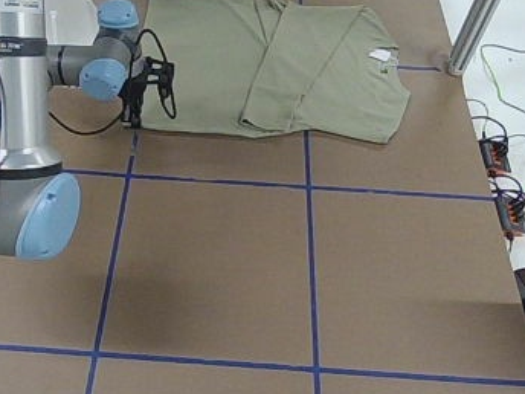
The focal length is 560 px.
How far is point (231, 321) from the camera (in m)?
1.06
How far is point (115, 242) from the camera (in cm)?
115.5
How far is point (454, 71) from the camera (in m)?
1.42
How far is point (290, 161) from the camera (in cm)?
127.9
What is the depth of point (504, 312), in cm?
106.8
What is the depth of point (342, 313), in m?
1.07
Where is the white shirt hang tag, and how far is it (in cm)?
(379, 54), 147.3 cm
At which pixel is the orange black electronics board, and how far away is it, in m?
(512, 205), 1.284 m
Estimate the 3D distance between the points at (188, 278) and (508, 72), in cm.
113.9
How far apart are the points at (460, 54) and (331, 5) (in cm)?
40.2
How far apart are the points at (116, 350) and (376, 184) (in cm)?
65.6
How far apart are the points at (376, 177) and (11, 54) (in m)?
0.85
